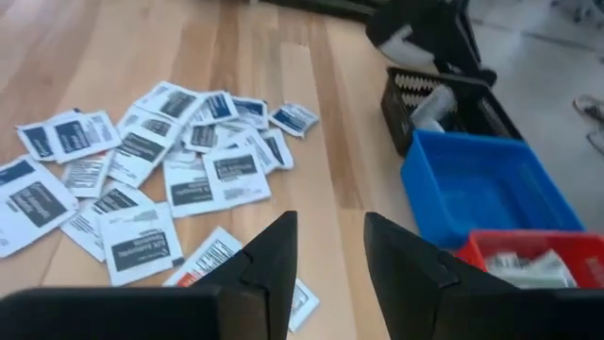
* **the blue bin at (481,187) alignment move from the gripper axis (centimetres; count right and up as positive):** 20.1, -9.2
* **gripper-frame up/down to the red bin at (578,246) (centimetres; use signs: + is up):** -11.2
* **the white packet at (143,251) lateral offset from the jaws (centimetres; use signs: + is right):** -13.0
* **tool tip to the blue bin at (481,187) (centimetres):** 32.5
